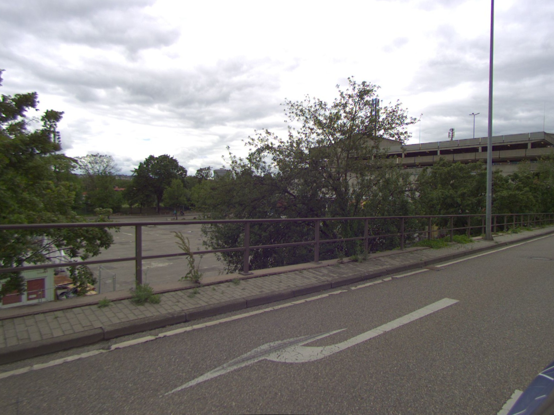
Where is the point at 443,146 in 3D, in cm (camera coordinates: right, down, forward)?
(3544, -1261, 7365)

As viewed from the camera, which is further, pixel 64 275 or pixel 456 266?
pixel 64 275

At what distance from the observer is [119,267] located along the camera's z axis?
30290mm

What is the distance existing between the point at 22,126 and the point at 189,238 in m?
3.93

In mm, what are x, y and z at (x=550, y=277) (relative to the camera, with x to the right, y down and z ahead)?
(5938, 1455, 7537)

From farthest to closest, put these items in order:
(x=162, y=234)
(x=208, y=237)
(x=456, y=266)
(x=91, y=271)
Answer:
1. (x=162, y=234)
2. (x=91, y=271)
3. (x=208, y=237)
4. (x=456, y=266)

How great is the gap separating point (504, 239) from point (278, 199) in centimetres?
1077

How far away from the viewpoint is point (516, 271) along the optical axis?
818cm

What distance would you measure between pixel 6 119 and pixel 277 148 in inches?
279

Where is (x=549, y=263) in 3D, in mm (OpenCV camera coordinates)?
(7422, 1463, 9467)

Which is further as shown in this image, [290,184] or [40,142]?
[290,184]

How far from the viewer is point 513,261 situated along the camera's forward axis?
32.2 feet

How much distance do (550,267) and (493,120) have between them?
7.91 meters

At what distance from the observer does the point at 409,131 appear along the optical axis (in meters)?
9.36

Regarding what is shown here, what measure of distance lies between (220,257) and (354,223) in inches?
175

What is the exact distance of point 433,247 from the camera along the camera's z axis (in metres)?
11.1

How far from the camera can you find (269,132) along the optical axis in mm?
12027

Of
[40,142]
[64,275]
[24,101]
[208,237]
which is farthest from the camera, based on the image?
[64,275]

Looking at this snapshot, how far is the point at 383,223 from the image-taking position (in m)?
13.1

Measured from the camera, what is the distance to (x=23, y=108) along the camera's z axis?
5517mm

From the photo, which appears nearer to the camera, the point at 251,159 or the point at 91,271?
the point at 251,159

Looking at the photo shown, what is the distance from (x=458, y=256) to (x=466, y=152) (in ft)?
218

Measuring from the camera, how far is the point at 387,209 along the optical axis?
13.1 metres
